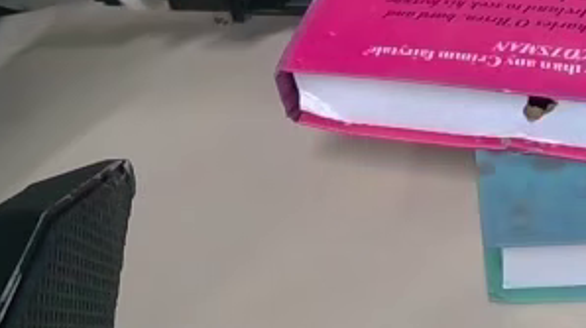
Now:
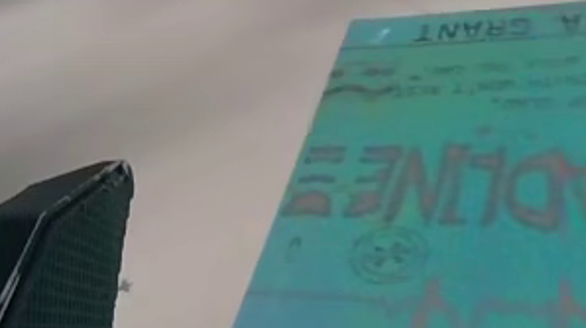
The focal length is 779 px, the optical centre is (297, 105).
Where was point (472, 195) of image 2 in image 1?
out of view
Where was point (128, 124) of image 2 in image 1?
out of view
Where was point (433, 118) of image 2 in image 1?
out of view
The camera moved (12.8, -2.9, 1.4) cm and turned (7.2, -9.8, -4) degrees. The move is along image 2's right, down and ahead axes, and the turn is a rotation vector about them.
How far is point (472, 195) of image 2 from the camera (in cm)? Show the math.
Match in image 1: out of view, so can't triangulate
Estimated depth ≈ 26.4 cm
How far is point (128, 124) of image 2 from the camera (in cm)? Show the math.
Match in image 1: out of view, so can't triangulate
Estimated depth ≈ 41.7 cm
